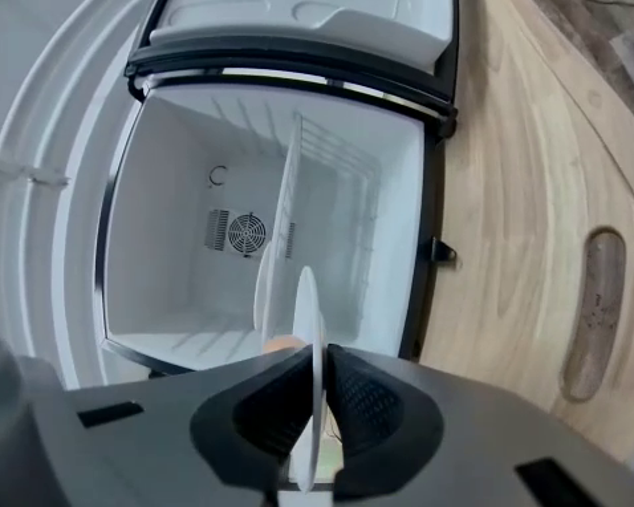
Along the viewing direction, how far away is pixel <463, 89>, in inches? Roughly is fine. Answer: About 8 inches.
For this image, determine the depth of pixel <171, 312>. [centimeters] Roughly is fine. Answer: About 34 centimeters.
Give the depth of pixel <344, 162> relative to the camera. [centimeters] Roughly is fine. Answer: About 38 centimeters.
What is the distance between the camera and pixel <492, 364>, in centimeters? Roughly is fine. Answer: About 14 centimeters.
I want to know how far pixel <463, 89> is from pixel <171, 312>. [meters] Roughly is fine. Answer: About 0.63 meters.
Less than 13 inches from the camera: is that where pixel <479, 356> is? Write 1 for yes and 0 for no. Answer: 1
